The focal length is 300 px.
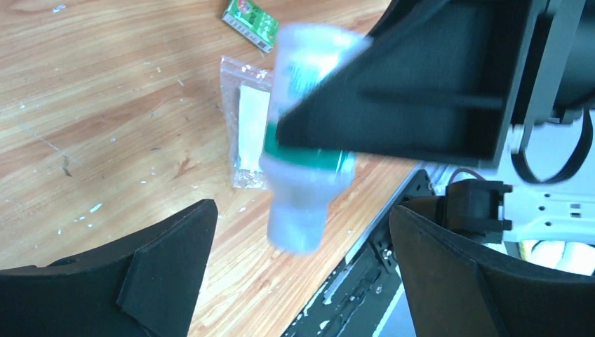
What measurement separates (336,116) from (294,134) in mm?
17

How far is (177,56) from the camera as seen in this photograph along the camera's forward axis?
0.916ft

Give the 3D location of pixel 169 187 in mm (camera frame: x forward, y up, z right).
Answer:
(263, -13, -116)

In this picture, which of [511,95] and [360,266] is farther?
[360,266]

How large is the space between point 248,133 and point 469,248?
0.26 metres

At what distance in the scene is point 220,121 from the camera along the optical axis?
0.30 meters

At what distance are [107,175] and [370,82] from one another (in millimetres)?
218

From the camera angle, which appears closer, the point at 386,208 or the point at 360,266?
the point at 360,266

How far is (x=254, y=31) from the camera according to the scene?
1.046 ft

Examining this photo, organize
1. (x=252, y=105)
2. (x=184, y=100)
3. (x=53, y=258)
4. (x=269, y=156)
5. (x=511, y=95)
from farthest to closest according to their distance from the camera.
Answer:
1. (x=252, y=105)
2. (x=184, y=100)
3. (x=53, y=258)
4. (x=269, y=156)
5. (x=511, y=95)

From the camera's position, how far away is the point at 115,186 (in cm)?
23.7

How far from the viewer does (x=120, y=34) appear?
250 mm

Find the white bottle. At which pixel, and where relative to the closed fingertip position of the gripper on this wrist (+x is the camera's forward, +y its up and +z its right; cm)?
(303,184), offset (-2.6, 1.3, 0.1)

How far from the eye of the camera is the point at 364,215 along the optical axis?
43.2 centimetres

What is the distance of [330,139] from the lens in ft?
0.38

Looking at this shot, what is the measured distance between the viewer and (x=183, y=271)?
11.1 cm

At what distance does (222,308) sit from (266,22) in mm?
297

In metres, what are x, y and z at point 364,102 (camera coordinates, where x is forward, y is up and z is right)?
(0.112, 0.025, 0.023)
